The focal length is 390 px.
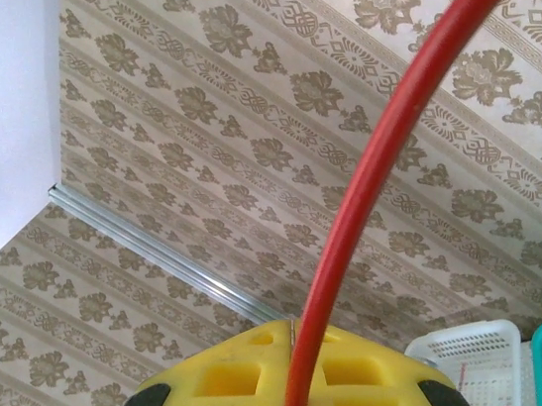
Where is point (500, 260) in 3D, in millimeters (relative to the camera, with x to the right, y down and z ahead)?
(354, 89, 578)

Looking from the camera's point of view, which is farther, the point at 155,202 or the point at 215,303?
the point at 215,303

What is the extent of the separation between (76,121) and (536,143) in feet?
2.433

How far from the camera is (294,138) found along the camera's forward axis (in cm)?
55.9

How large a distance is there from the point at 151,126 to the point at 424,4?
0.467 metres

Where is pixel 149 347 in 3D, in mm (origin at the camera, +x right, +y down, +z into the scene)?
(-273, 323, 887)

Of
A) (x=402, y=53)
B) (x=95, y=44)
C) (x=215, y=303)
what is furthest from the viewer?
(x=215, y=303)

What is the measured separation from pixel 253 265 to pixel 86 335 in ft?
1.255

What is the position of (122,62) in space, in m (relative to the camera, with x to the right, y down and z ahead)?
(-0.223, -0.210, 0.580)

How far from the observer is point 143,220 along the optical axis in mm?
921

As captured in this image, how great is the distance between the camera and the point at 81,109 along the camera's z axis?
0.701m

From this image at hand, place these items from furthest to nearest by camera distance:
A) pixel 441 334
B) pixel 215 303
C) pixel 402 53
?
pixel 215 303 → pixel 441 334 → pixel 402 53

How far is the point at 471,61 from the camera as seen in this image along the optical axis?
1.269 feet

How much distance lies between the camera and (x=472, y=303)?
681mm

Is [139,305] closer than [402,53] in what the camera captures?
No

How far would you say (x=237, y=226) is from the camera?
2.589 feet

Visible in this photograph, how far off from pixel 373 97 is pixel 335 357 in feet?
1.431

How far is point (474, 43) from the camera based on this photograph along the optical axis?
372 mm

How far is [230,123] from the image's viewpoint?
0.587 meters

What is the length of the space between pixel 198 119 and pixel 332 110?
222 millimetres

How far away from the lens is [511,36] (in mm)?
355

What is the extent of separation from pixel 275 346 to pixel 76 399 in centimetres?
89.1
